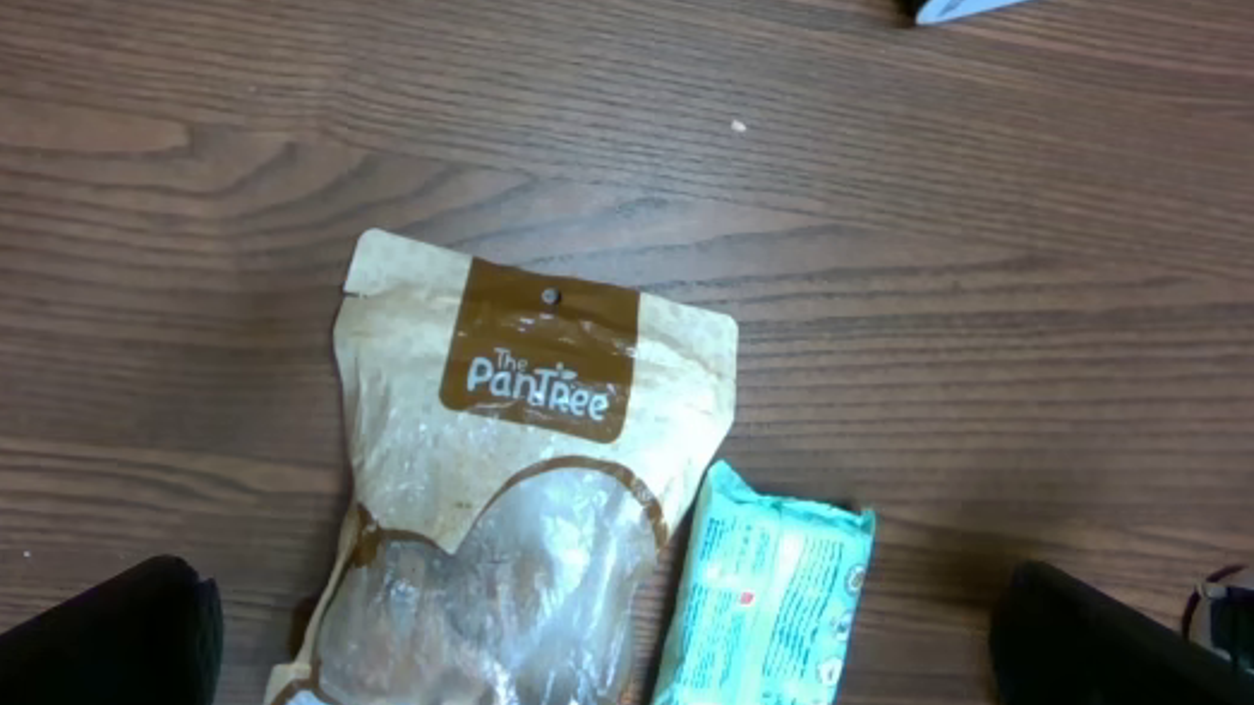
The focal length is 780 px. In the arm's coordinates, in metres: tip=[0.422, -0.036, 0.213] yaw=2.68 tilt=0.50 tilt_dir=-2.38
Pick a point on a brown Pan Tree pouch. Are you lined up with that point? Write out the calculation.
Brown Pan Tree pouch: pixel (543, 387)
Spot straight below the gripper: (484, 430)
Offset right in the image ≈ 0.021 m
Offset up in the image ≈ 0.015 m
Image right, in the arm's axes = (cos(yaw), sin(yaw)) = (cos(2.68), sin(2.68)) = (-0.895, 0.445)
Image up, in the arm's axes = (-sin(yaw), cos(yaw)) = (-0.445, -0.895)
Move = offset right × image right + offset up × image up = 0.021 × (-0.895, 0.445) + 0.015 × (-0.445, -0.895) = (-0.025, -0.004) m
New position = tip + move = (0.422, -0.036) + (-0.025, -0.004) = (0.397, -0.040) m
Length of the move = √((-0.025)² + (-0.004)²) = 0.025 m
Lined up (within 0.02 m)? 0.025 ≥ 0.02, so no
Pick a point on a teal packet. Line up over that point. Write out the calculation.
Teal packet: pixel (756, 648)
Spot straight below the gripper: (484, 430)
Offset right in the image ≈ 0.109 m
Offset up in the image ≈ -0.089 m
Image right, in the arm's axes = (cos(yaw), sin(yaw)) = (cos(2.68), sin(2.68)) = (-0.895, 0.445)
Image up, in the arm's axes = (-sin(yaw), cos(yaw)) = (-0.445, -0.895)
Move = offset right × image right + offset up × image up = 0.109 × (-0.895, 0.445) + (-0.089) × (-0.445, -0.895) = (-0.058, 0.128) m
New position = tip + move = (0.422, -0.036) + (-0.058, 0.128) = (0.364, 0.092) m
Length of the move = √((-0.058)² + 0.128²) = 0.141 m
Lined up already (within 0.02 m)? 0.141 ≥ 0.02, so no
